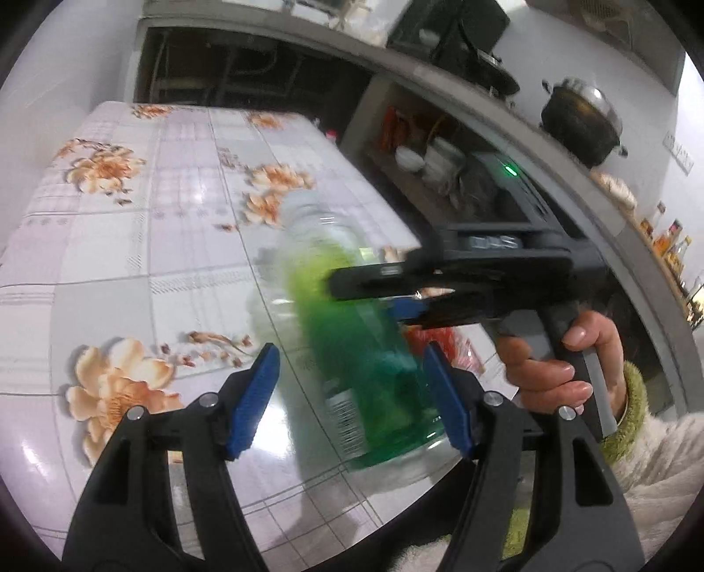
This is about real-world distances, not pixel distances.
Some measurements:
<question>How far do you reckon the spot at (221, 428) is from the spot at (240, 184)? Answer in a sentence.</question>
<answer>The Euclidean distance from the spot at (221, 428) to the spot at (240, 184) measures 32.6 centimeters.</answer>
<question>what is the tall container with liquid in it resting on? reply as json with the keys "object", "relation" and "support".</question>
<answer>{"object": "bottle", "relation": "on", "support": "table with a floral cover"}</answer>
<question>Tell me how far it is between the spot at (520, 139) and the floral tablecloth at (132, 264). Answer in a sentence.</question>
<answer>The actual distance between the spot at (520, 139) and the floral tablecloth at (132, 264) is close to 77.6 centimeters.</answer>
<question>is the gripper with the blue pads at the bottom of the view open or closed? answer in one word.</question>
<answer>open</answer>
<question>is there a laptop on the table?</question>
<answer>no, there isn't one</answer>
